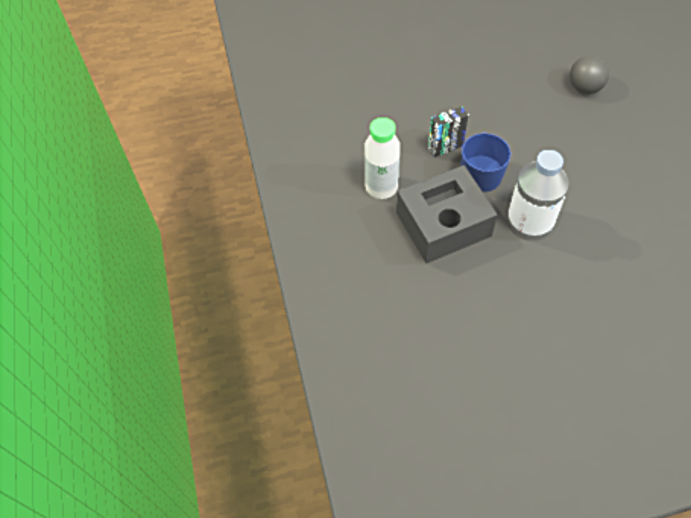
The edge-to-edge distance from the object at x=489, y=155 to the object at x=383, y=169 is 3.4 in.
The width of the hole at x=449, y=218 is 1.1 in.
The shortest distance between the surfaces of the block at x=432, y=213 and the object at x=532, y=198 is 1.1 in.
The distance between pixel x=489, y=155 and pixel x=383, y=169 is 6.8 in.
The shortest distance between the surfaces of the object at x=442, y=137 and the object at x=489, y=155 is 0.9 in.
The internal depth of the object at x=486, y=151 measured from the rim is 1.8 in.
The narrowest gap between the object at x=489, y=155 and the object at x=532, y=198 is 1.3 in.
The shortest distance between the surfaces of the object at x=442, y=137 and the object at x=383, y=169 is 2.6 in.
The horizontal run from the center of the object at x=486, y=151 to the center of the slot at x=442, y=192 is 3.6 in.
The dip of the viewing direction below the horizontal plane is 60 degrees.
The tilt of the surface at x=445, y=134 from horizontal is 90 degrees.
